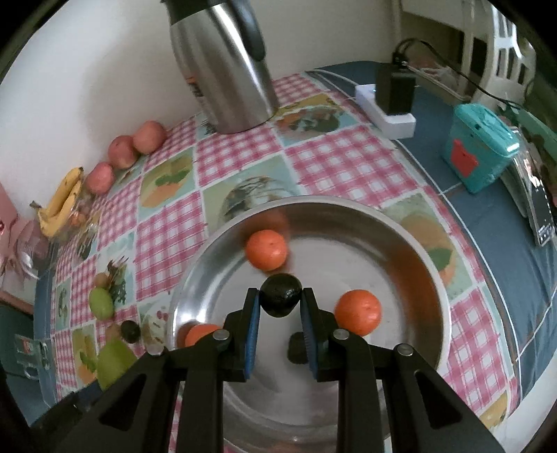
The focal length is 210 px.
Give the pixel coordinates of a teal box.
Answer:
(480, 153)

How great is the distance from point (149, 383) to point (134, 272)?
0.248m

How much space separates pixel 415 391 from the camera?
4.4 centimetres

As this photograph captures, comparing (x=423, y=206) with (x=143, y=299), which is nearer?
(x=423, y=206)

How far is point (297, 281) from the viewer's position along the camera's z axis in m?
0.119

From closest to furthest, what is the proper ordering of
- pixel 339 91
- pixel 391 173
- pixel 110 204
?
1. pixel 391 173
2. pixel 339 91
3. pixel 110 204

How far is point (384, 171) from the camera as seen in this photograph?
0.213 meters

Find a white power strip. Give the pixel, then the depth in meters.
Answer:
(399, 126), 0.213 meters

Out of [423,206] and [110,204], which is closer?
[423,206]

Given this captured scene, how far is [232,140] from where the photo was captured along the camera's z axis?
30.0 centimetres

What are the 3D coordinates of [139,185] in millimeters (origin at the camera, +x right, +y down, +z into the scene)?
(-252, -98, 320)

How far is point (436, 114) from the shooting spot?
0.775 feet

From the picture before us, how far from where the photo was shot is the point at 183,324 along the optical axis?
0.565 feet

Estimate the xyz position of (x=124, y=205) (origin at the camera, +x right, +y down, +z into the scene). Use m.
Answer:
(-0.279, -0.063, 0.312)

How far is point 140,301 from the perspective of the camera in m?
0.223

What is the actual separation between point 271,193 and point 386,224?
0.429ft

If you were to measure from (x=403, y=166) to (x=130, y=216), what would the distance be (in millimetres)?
402

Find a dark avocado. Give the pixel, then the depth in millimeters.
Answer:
(281, 294), 111 millimeters

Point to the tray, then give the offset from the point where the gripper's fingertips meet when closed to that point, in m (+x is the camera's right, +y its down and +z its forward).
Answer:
(348, 251), offset (0.062, -0.026, 0.054)

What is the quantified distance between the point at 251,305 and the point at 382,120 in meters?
0.267

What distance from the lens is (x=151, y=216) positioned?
27.7cm
